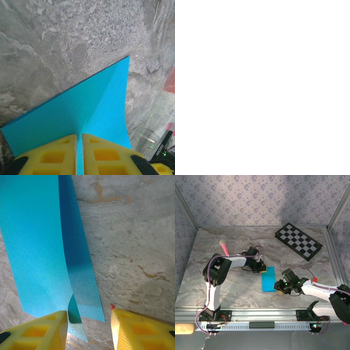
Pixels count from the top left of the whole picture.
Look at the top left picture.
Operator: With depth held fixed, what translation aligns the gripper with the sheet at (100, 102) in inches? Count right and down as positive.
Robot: (0.6, -0.8)
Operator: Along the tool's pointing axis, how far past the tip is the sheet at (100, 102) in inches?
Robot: 0.7
